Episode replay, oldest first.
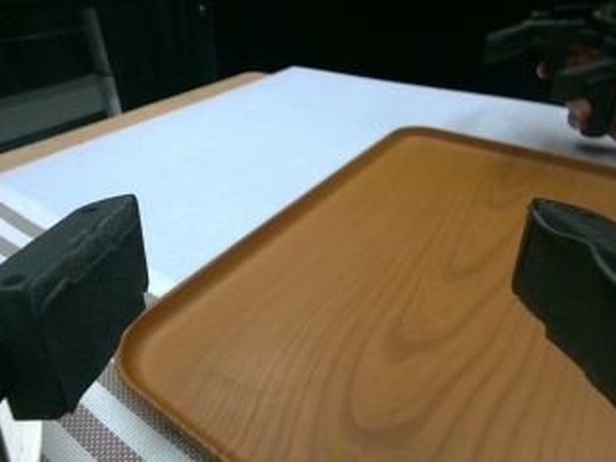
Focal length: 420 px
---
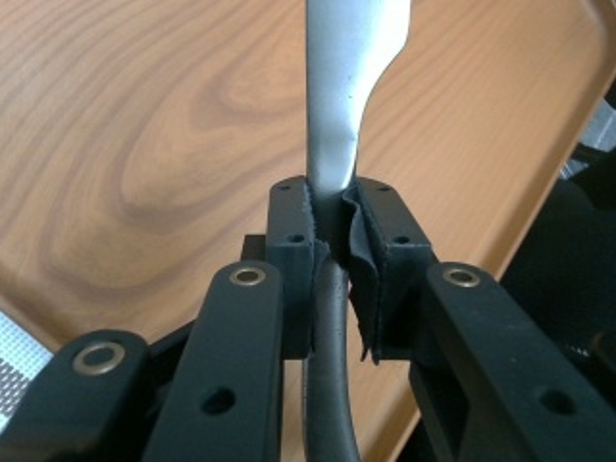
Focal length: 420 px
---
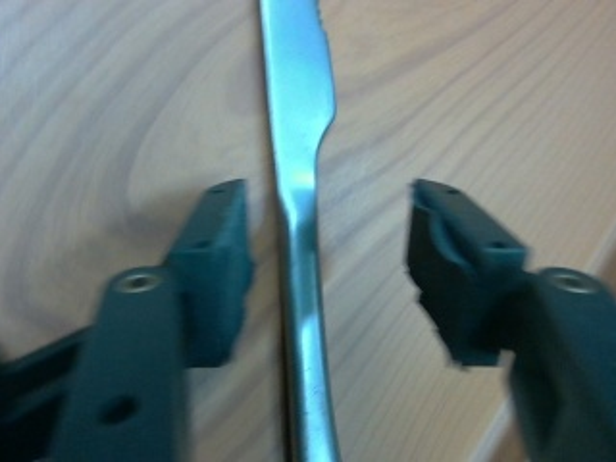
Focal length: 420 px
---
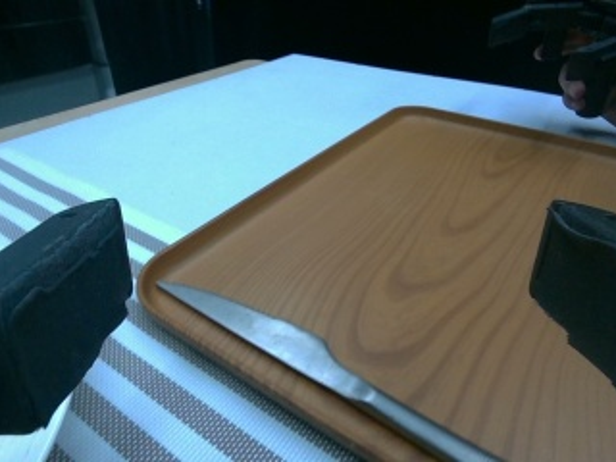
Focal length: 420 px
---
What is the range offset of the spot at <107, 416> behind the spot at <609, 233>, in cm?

9.6

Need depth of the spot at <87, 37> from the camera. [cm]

163.9

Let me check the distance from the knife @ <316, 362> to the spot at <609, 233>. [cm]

13.8

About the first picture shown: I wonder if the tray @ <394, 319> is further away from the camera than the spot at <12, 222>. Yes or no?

no

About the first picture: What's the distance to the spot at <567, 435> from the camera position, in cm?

17.8

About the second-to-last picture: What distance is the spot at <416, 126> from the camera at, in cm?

14.3

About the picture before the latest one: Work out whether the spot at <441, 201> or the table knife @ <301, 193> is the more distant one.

table knife @ <301, 193>

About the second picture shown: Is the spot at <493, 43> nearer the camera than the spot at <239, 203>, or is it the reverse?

spot at <239, 203>

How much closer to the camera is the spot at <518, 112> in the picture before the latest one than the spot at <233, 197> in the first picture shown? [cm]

18.6

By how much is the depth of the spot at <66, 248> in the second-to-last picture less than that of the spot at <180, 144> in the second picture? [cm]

5.9

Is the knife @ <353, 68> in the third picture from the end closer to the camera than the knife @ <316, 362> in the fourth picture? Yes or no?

yes

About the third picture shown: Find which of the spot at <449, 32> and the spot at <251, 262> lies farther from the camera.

spot at <449, 32>

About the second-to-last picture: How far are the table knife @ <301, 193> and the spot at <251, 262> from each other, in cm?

2.9

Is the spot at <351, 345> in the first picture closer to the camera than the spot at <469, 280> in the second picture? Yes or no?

no

